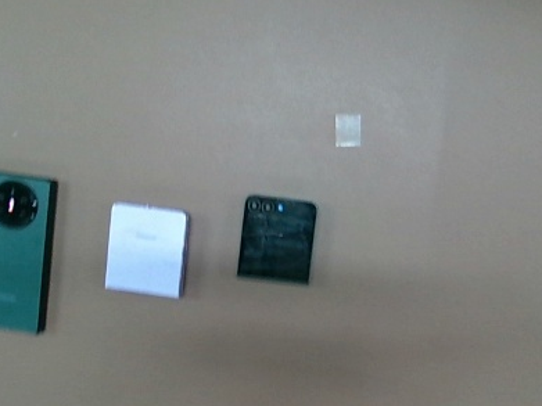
the black flip phone located at (279, 223) span across	7.1cm
the long dark green slab phone located at (17, 203) distance from the black flip phone located at (279, 223)	25.4cm
